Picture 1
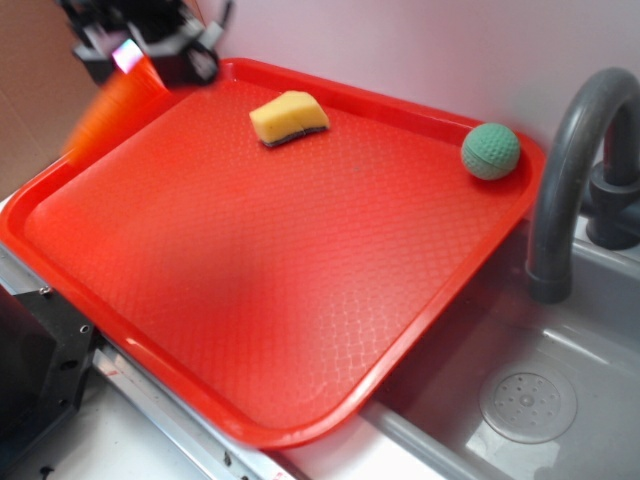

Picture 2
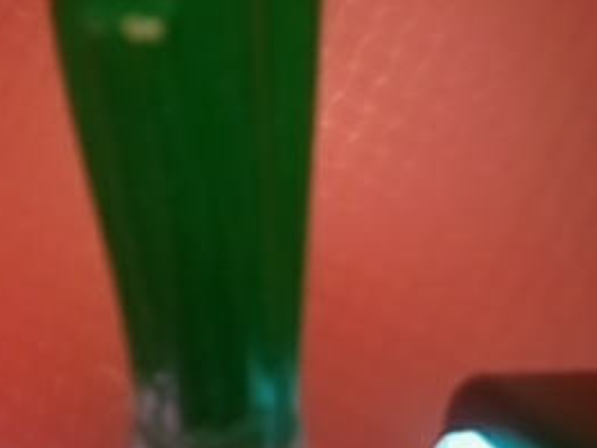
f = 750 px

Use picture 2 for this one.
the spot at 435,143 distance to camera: 20.2 centimetres
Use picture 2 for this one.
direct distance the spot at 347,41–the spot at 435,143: 3.6 centimetres
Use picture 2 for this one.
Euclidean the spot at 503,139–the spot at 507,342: 5.4 centimetres
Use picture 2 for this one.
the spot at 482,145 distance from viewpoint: 20.3 centimetres
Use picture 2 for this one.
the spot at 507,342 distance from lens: 20.5 centimetres
